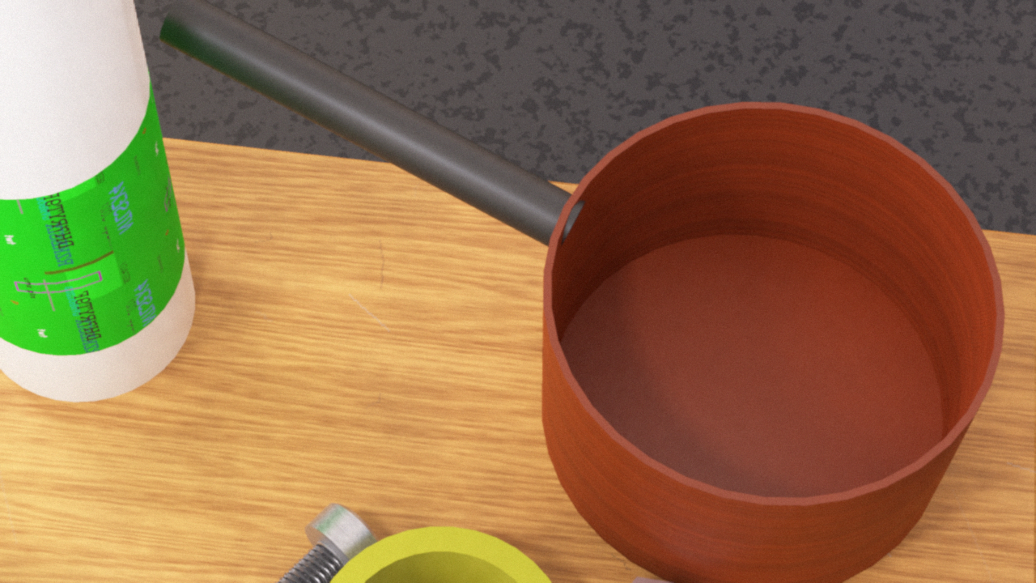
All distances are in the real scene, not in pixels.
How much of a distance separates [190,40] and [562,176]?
97.9 centimetres

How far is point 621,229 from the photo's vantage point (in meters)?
0.901

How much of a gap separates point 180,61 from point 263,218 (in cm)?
94.2

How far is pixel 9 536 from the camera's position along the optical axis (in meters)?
0.869

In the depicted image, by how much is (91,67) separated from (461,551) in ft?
0.741

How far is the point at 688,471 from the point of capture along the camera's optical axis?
2.903ft

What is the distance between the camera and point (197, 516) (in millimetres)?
875

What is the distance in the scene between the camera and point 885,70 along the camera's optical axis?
186.6cm

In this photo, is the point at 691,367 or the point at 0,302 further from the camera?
the point at 691,367

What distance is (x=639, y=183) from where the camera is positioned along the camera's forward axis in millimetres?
881

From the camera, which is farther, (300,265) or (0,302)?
(300,265)

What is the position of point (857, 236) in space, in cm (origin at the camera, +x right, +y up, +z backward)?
(13.9, 2.2, -91.3)

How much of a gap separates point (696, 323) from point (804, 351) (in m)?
0.045

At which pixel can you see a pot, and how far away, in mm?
[714, 316], 919 mm

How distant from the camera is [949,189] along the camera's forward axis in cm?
84.5

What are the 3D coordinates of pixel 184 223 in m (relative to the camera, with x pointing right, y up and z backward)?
(-0.141, 0.029, -0.940)

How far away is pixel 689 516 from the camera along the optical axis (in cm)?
80.4

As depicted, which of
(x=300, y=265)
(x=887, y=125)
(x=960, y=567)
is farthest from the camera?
(x=887, y=125)
